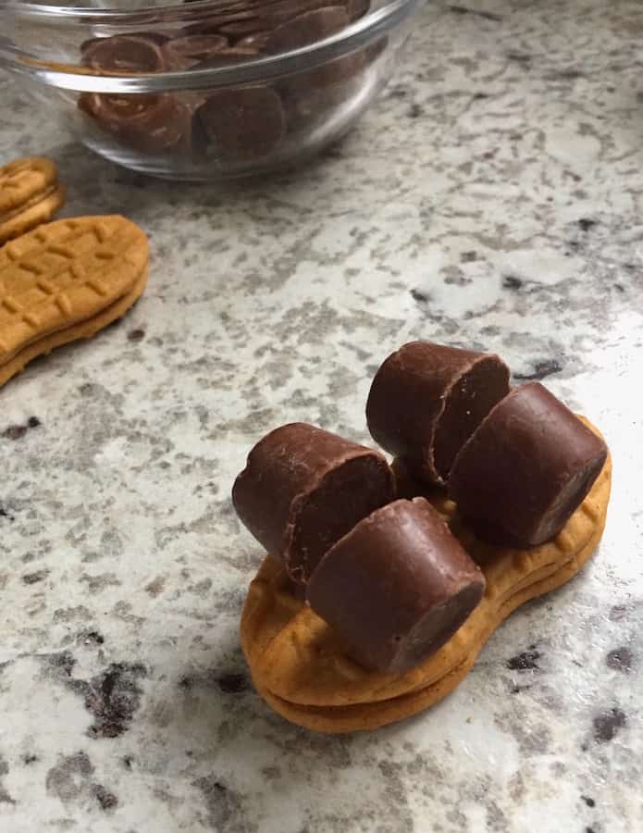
Tell me if the cookie with embossed pattern at [390, 698] would slide into a 60 mm opening without touching the sides.
1) No
2) Yes
2)
how wide would u say the peanut butter sandwich cookie at [412, 540] is
1) 8 mm
2) 18 mm
3) 38 mm
4) 83 mm
3)
what is distance of the peanut butter sandwich cookie at [412, 540] to the camera
1) 112 mm
2) 189 mm
2)
Tell me if the chocolate caramel candy at [396, 587] would slide into a 8 mm opening without touching the sides.
1) No
2) Yes
1)
Straight-line distance, the chocolate caramel candy at [396, 587] to the peanut butter sandwich cookie at [412, 540] (millimetres)?
7 mm.
